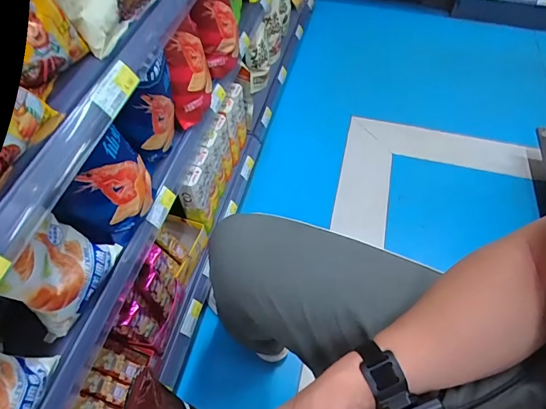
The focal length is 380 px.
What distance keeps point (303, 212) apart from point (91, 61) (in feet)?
5.669

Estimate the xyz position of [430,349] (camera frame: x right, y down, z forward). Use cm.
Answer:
(15.3, 14.1, 36.6)

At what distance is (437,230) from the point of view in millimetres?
1537

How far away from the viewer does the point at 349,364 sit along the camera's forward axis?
0.379 metres

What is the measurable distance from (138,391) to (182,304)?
0.559m

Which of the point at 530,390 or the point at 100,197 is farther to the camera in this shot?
the point at 100,197

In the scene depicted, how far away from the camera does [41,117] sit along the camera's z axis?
39.5cm

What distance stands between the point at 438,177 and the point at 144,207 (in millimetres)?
1162

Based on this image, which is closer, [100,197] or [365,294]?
[365,294]

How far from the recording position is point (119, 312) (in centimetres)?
68.8

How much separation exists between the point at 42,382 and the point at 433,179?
4.440 ft

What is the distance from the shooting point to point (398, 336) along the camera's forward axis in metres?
0.373

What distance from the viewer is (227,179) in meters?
1.102

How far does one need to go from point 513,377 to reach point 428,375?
0.288 feet

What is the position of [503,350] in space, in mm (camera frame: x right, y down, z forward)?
(226, 143, 369)

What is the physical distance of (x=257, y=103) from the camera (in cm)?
129.6

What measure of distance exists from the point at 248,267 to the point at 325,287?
0.366 feet

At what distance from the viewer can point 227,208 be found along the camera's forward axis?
1084 mm

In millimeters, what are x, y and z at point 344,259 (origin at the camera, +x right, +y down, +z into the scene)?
(95, 73, 503)

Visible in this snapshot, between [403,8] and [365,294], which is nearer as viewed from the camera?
[365,294]

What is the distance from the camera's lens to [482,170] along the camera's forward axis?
1409 mm

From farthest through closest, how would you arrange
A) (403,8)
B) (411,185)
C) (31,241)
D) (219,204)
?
1. (403,8)
2. (411,185)
3. (219,204)
4. (31,241)

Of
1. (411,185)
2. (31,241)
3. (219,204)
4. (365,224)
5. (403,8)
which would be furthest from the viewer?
(403,8)
